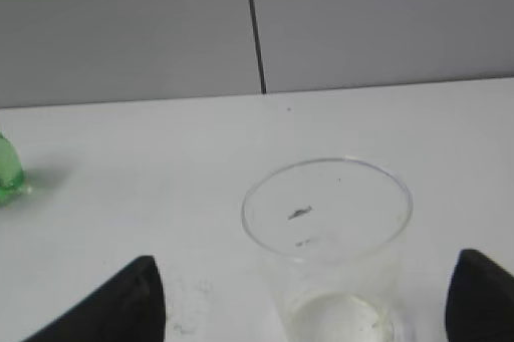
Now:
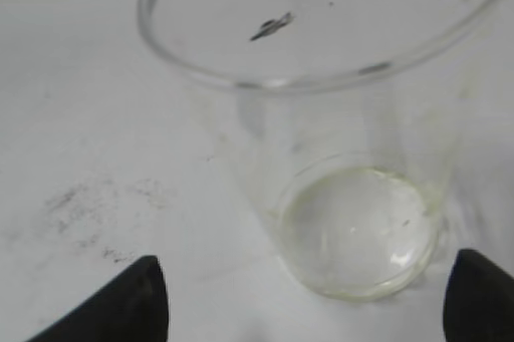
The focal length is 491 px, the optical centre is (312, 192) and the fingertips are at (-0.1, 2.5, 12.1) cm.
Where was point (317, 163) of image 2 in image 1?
[318, 288]
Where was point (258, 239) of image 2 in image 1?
[275, 330]
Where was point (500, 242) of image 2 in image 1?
out of view
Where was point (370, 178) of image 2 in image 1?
[348, 300]
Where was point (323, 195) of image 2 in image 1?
[319, 307]
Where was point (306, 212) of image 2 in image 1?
[308, 316]
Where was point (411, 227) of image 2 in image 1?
[370, 334]
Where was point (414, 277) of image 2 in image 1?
out of view
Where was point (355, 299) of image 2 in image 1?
out of view
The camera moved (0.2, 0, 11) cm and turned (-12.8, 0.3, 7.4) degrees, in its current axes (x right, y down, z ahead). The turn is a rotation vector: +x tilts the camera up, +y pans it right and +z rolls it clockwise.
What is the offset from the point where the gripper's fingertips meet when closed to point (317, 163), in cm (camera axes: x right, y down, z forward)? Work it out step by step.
In image 1: (318, 288)
Lens distortion: small, but the shift is too small to rely on once the turn is undone
Depth: about 19.2 cm
Right of the camera = (x - centre x) * depth / focal length = (317 - 312) * 19.2 / 491 = 0.2 cm
Down from the camera = (y - centre y) * depth / focal length = (163 - 192) * 19.2 / 491 = -1.1 cm
Offset = (right, down, depth) - fingertips = (0.2, -1.1, 19.2) - (-0.1, 2.5, 12.1) = (0.3, -3.6, 7.1) cm
Would closing now pinch that exact spot? no
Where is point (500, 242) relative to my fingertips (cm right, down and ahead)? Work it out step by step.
In image 1: out of view, so can't triangulate
Depth: about 15.8 cm
Right of the camera = (x - centre x) * depth / focal length = (500 - 312) * 15.8 / 491 = 6.0 cm
Down from the camera = (y - centre y) * depth / focal length = (242 - 192) * 15.8 / 491 = 1.6 cm
Offset = (right, down, depth) - fingertips = (6.0, 1.6, 15.8) - (-0.1, 2.5, 12.1) = (6.1, -0.9, 3.7) cm
Would closing now pinch that exact spot? no
